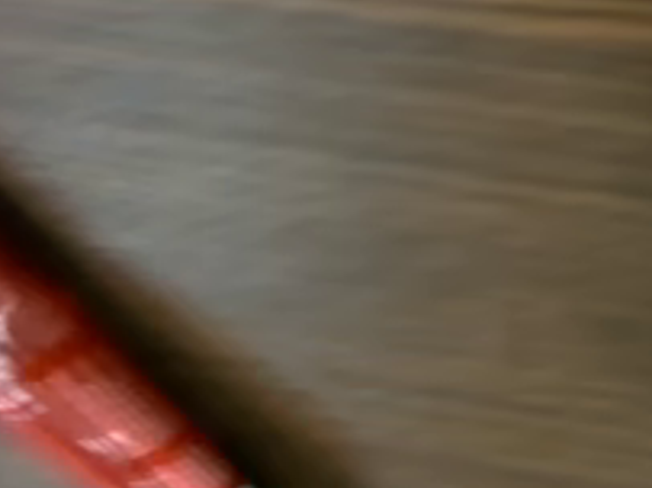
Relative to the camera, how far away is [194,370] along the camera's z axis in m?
0.16

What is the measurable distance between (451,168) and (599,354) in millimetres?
35

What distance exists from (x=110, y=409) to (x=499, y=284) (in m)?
0.06

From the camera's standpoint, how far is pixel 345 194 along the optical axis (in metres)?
0.14

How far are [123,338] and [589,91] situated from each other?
0.08m

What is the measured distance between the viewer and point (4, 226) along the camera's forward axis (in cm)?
15.8

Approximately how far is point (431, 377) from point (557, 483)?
27 mm

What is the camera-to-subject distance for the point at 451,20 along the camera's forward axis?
12.1 cm

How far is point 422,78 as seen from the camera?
0.13 m

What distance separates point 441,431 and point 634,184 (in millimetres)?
52

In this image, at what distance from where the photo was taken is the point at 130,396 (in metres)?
0.16

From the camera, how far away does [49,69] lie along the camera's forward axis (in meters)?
0.14

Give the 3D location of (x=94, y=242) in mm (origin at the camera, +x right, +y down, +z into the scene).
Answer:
(-31, 0, 156)

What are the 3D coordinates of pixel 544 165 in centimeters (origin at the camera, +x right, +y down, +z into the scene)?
(2.7, -1.0, 12.8)

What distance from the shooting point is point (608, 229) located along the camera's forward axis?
130mm

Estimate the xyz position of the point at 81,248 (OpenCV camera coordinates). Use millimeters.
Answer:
(-33, 1, 157)

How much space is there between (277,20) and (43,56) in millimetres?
32

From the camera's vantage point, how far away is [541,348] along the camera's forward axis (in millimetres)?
144
